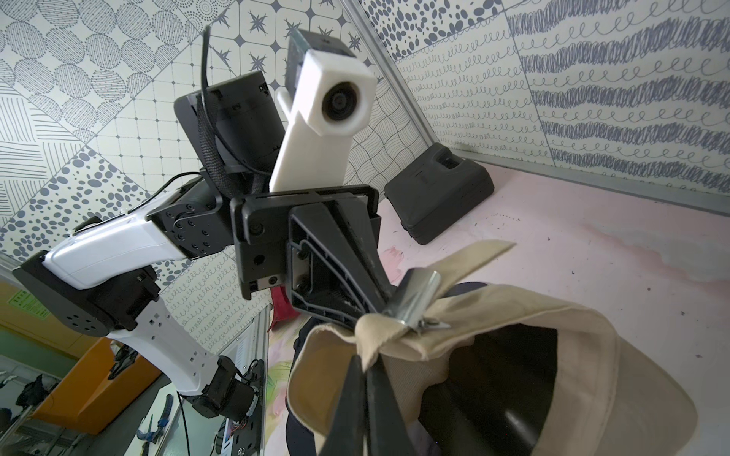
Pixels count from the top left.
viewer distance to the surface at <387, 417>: 6.7 cm
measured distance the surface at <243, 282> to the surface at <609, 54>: 44.3 cm
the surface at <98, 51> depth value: 53.8 cm
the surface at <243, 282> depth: 16.1 cm
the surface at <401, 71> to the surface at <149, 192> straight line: 72.8 cm
